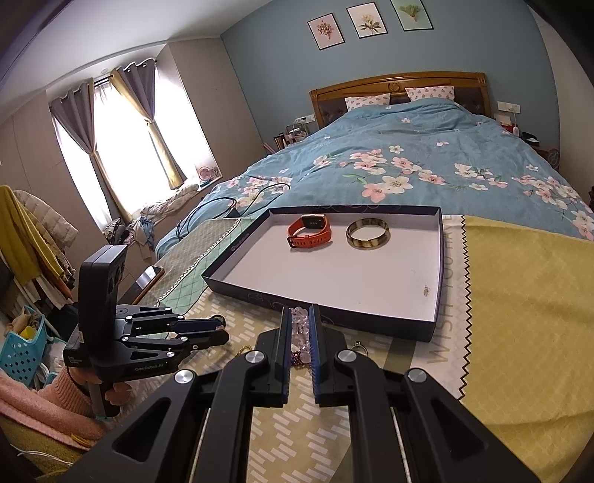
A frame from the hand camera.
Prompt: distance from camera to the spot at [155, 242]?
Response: 187.7 cm

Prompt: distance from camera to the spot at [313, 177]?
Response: 69.8 cm

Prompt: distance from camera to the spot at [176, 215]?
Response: 202.3 cm

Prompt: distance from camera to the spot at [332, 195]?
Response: 57.9 cm

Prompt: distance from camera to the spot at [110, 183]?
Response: 162.6 cm

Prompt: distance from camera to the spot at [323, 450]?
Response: 12.5 cm

